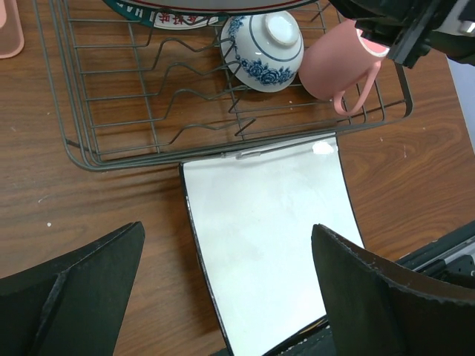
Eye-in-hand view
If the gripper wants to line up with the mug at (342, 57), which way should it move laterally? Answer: right
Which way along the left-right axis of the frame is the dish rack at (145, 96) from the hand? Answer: left
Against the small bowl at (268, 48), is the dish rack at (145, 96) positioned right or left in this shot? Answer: left
